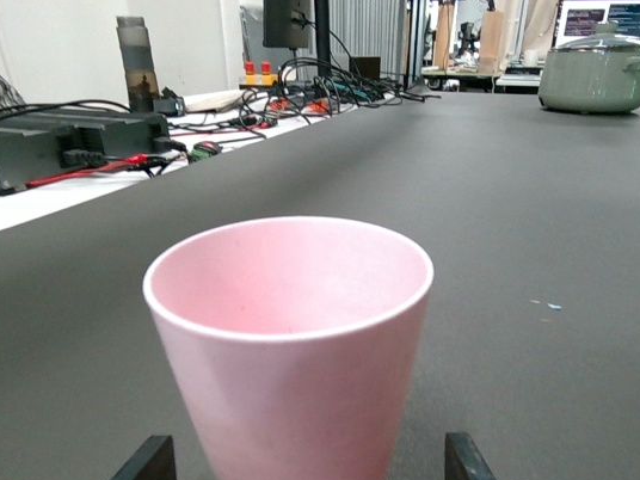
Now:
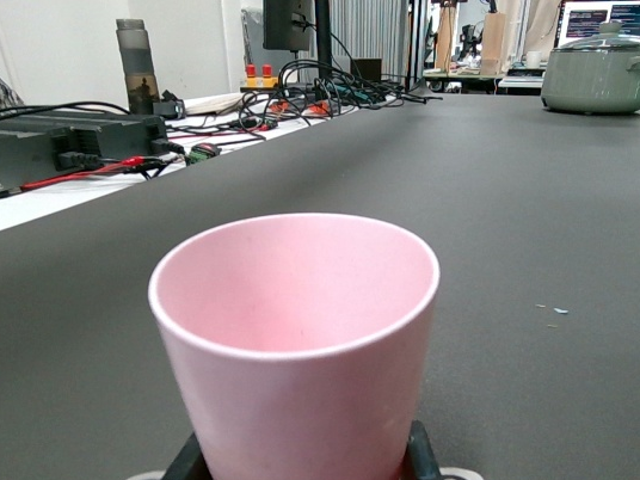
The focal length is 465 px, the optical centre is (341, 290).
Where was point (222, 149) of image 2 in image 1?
[224, 147]
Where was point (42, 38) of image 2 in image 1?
[40, 34]
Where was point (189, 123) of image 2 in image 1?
[189, 121]
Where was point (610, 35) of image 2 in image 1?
[607, 35]
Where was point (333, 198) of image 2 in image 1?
[334, 197]
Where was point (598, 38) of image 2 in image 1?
[595, 38]
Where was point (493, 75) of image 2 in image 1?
[491, 73]
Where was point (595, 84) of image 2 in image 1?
[591, 84]
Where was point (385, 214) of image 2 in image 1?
[385, 212]
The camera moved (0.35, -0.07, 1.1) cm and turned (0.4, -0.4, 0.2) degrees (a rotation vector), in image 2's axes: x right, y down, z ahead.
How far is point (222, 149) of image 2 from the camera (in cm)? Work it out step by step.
Match in image 1: (224, 147)
Lens distortion: small
Without the rotation = (224, 147) rotated by (-0.4, 0.4, -0.2) degrees = (227, 151)
Shift in x = 227 - 222 = 5 px, too small to triangulate
Depth ≈ 72.4 cm
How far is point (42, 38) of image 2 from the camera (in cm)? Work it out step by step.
Match in image 1: (40, 34)
Lens distortion: small
Without the rotation = (40, 34) rotated by (-0.4, 0.4, -0.2) degrees = (45, 40)
Shift in x = 45 - 42 = 3 px, too small to triangulate
Depth ≈ 207.1 cm
